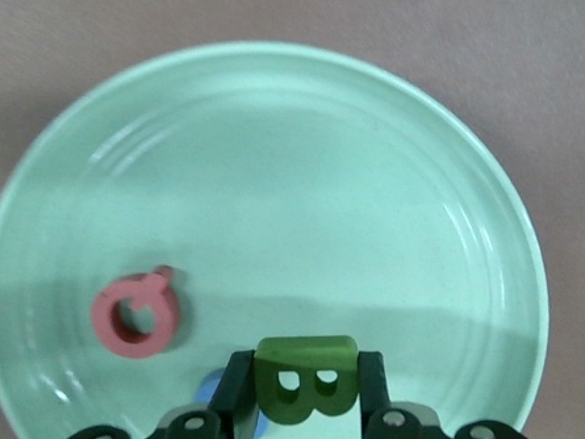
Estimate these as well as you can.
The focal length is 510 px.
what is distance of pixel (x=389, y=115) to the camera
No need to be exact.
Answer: 7 in
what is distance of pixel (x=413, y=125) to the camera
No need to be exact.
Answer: 7 in
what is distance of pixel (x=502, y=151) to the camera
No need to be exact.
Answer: 7 in
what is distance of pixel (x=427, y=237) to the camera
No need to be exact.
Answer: 7 in
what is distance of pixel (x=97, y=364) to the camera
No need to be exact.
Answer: 8 in
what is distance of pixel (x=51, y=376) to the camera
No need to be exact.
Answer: 8 in
